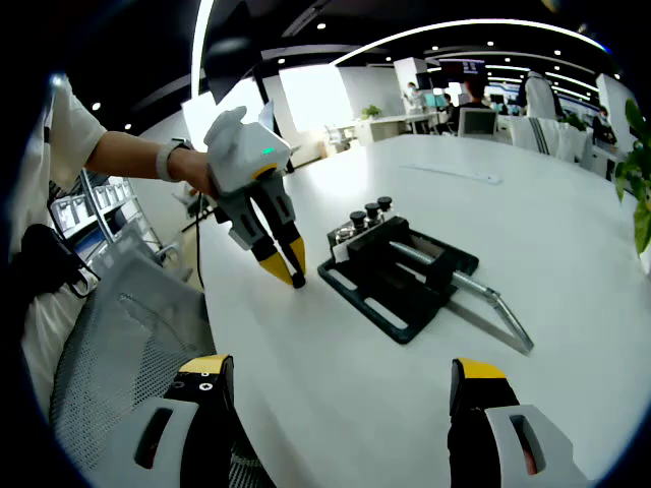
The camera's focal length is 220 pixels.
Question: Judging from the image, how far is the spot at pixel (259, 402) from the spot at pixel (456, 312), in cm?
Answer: That's roughly 20.1 cm.

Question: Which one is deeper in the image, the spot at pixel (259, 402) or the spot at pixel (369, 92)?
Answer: Looks like the spot at pixel (369, 92).

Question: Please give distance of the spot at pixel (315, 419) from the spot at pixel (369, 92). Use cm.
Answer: 645.1 cm or so.

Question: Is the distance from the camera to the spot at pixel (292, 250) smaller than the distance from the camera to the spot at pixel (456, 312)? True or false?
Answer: false

